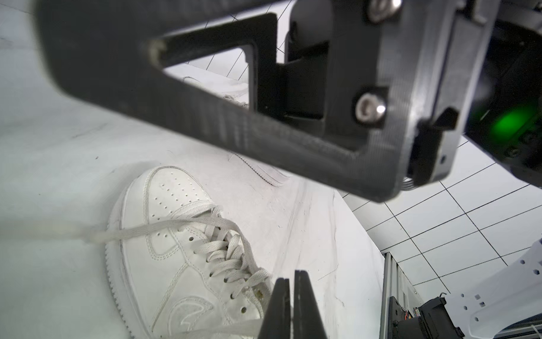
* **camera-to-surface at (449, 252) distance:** 0.568 meters.
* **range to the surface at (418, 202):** 0.598 meters.
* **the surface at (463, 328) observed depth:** 0.324 meters.
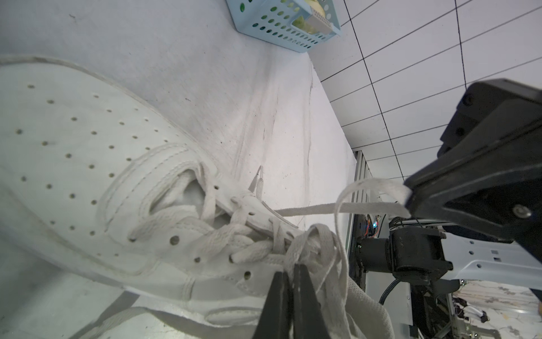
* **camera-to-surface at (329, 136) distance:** 0.421 meters.
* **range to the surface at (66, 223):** 0.070 meters.
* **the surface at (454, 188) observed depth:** 0.091 meters.
